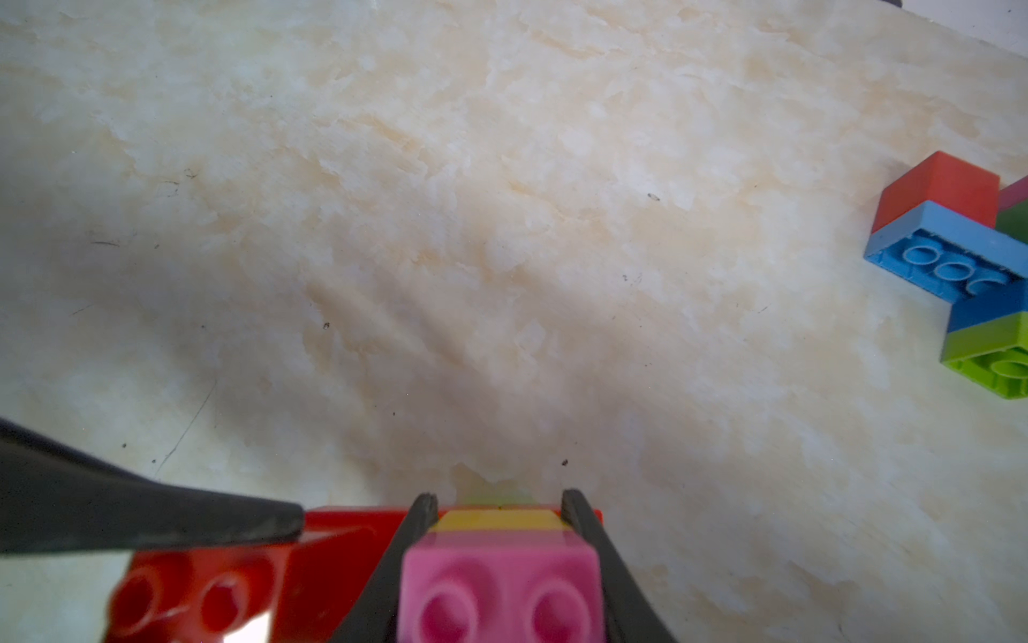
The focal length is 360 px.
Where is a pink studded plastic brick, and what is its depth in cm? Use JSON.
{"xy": [487, 585], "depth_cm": 5.5}
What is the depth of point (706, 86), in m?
0.265
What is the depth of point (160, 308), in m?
0.198
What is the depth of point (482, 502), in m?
0.164
